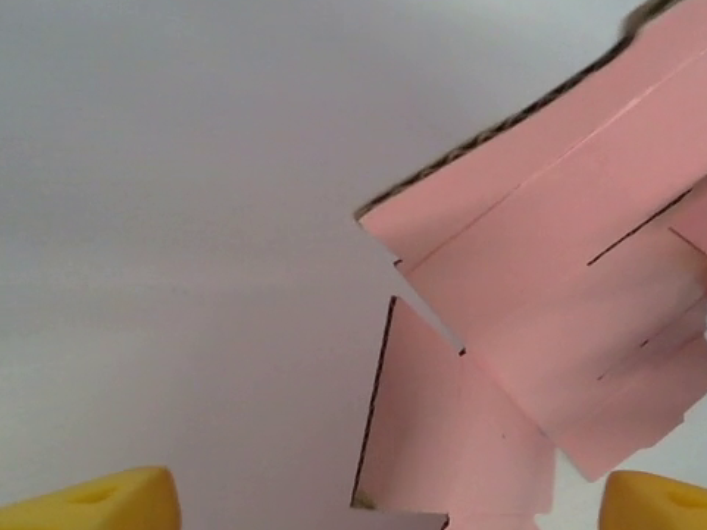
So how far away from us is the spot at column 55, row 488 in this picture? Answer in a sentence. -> I'd estimate 0.172 m.
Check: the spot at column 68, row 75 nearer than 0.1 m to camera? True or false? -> false
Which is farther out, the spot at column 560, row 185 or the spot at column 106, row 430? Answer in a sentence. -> The spot at column 106, row 430, it's more distant.
